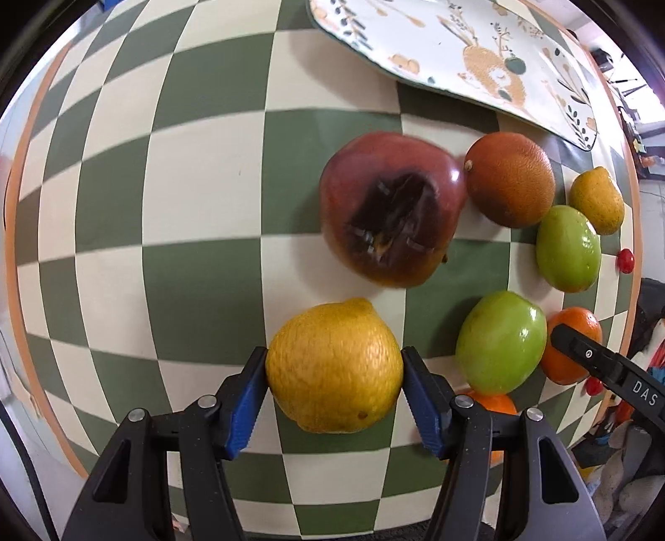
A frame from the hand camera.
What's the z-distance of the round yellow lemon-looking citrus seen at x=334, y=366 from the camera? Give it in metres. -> 0.087
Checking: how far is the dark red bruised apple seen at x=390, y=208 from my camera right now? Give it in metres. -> 0.081
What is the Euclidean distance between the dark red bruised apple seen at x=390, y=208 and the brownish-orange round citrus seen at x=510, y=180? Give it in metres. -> 0.063
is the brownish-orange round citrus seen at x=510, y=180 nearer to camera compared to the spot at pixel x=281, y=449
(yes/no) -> yes
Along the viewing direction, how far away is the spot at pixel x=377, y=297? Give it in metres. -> 0.129
